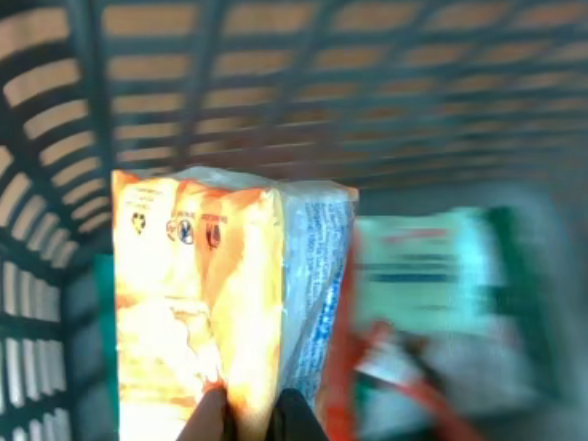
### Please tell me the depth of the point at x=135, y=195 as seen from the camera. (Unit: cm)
Estimated at 9.5 cm.

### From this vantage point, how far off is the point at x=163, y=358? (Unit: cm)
Roughly 9.8 cm from the viewpoint.

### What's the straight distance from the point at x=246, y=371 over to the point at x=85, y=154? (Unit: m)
Roughly 0.161 m in a straight line.

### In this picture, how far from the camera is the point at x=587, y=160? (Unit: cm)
About 36.4 cm.

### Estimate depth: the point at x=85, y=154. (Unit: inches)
Maybe 8.4 in.

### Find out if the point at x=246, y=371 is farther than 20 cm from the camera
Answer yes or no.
No.

